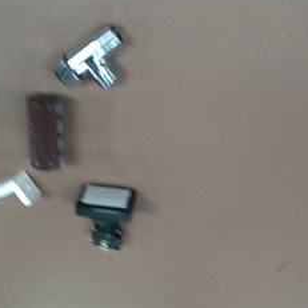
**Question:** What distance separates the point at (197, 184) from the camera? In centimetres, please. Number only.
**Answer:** 46.4

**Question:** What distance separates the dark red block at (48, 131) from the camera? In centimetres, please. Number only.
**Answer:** 44.0

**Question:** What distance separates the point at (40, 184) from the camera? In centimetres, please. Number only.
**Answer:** 48.7

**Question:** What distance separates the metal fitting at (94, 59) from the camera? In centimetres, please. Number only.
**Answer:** 41.3

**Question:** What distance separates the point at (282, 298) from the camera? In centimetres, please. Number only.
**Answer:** 50.2

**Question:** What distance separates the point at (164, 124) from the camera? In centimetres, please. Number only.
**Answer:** 44.6

